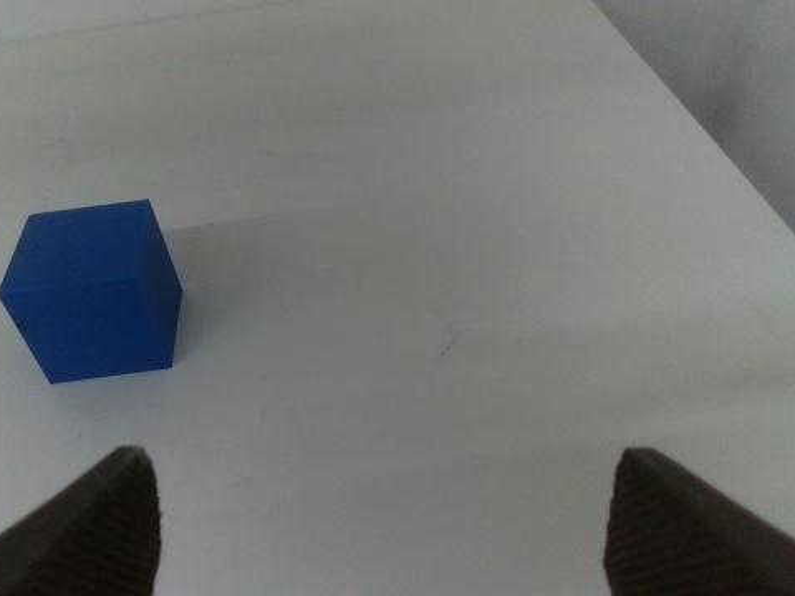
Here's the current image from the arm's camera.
Query: Could you work out how far sideways the hand must move to line up with the blue cube seen at x=93, y=292?
Result: Left by 10.1 centimetres.
Query: How far forward of the tool tip is the blue cube seen at x=93, y=292, along the tool axis?
Result: 16.0 centimetres.
